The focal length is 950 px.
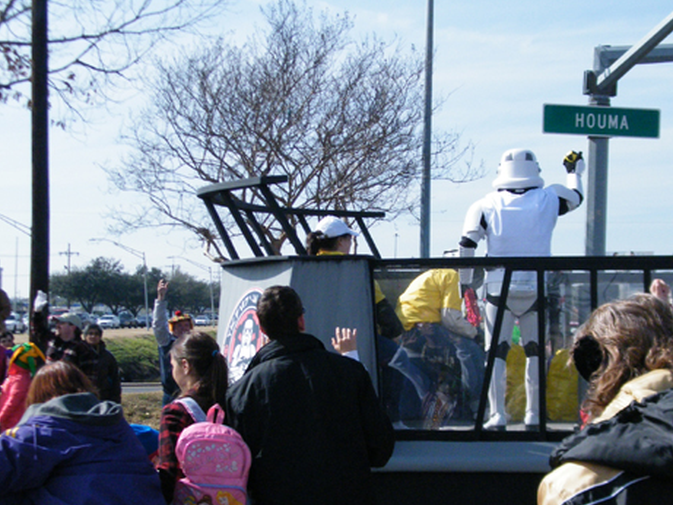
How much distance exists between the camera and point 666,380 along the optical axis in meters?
1.89

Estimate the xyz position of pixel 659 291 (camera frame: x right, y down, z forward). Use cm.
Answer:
(160, 19, 462)

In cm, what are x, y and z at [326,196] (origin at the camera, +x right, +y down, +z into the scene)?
(-18, -105, 1779)

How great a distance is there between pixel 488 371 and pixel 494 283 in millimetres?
474

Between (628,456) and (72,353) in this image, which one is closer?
(628,456)

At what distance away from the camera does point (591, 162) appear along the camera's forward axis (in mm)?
10636

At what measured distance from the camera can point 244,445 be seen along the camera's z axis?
3.56 m

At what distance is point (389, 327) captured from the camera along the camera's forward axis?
5097mm

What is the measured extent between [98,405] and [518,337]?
98.6 inches

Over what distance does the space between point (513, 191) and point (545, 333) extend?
1.25 metres

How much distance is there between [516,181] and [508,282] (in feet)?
3.88

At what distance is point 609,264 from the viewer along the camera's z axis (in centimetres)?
488

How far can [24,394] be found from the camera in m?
5.88

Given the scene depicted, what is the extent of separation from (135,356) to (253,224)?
19211mm

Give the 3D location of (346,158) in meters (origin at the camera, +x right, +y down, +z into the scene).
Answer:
(0.20, -1.79, 18.11)

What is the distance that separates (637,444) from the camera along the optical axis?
1.71m

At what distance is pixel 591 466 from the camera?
1771 mm

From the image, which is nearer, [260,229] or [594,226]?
[260,229]

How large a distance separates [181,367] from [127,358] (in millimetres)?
20592

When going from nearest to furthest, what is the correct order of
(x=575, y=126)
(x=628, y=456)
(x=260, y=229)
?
(x=628, y=456), (x=260, y=229), (x=575, y=126)

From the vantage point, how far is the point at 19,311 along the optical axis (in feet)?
248

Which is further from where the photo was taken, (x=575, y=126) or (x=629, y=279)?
(x=575, y=126)

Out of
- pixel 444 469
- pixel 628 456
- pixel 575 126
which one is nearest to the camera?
pixel 628 456
